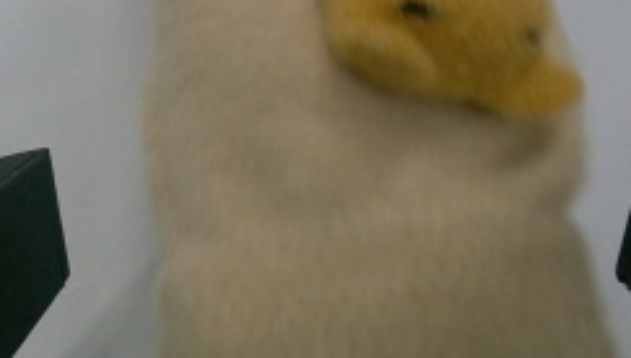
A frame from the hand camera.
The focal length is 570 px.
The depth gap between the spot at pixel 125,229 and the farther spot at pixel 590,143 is 21 millimetres.
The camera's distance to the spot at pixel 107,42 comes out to 151 millimetres.
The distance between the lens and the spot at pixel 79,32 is 151 millimetres.
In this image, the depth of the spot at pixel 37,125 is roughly 140 millimetres.
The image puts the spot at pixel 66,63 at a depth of 147 millimetres.
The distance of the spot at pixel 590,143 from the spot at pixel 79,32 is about 142 millimetres.
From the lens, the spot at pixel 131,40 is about 152 millimetres away.
